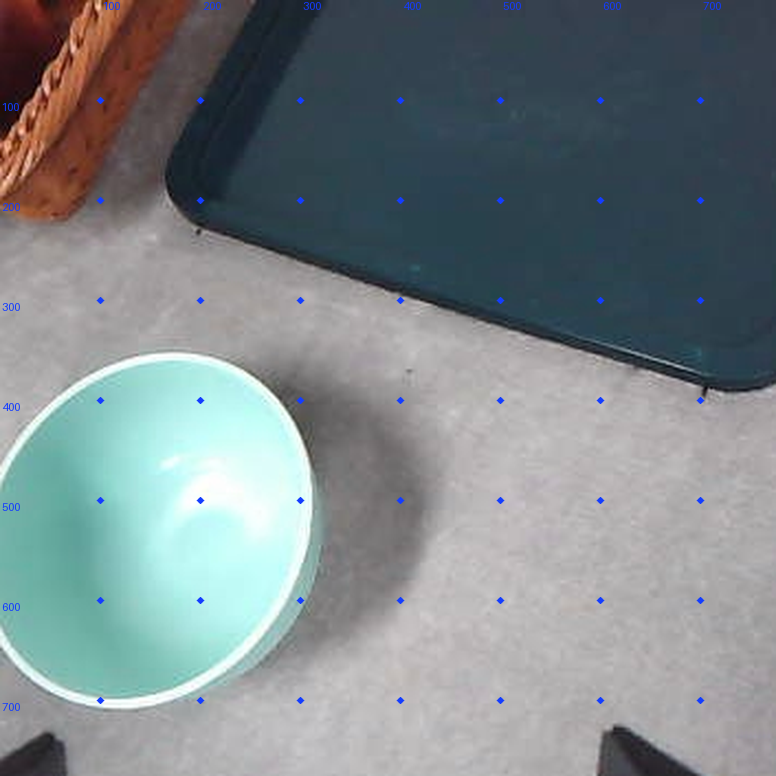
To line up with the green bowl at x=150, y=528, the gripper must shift left.
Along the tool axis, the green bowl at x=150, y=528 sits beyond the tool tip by 0.244 metres.
